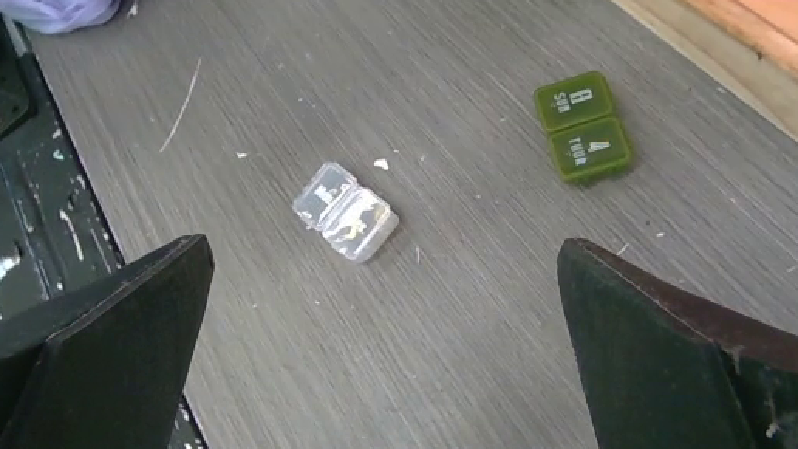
How far is the green box seen at (x=569, y=102) from where the picture was taken in cm? Round it. Tell me briefly. -> 34cm.
What's the end-to-end length of the green box seen at (x=569, y=102) in cm? Round it. Tell me briefly. -> Probably 4cm.
